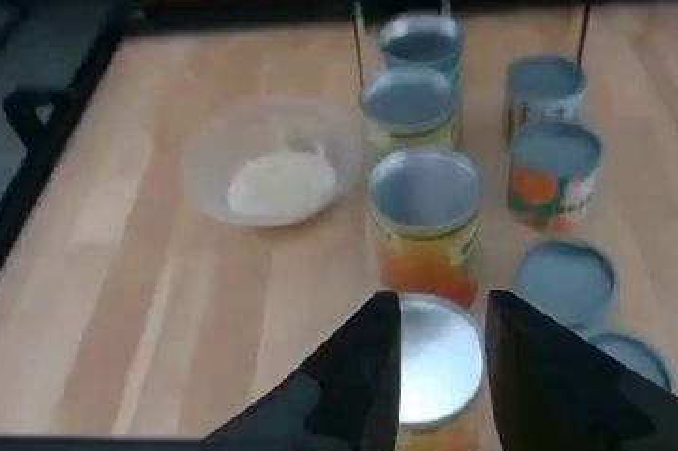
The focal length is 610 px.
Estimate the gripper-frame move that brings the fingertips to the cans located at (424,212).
right: 0.012 metres, then down: 0.064 metres, then forward: 0.226 metres
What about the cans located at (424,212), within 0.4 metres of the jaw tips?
yep
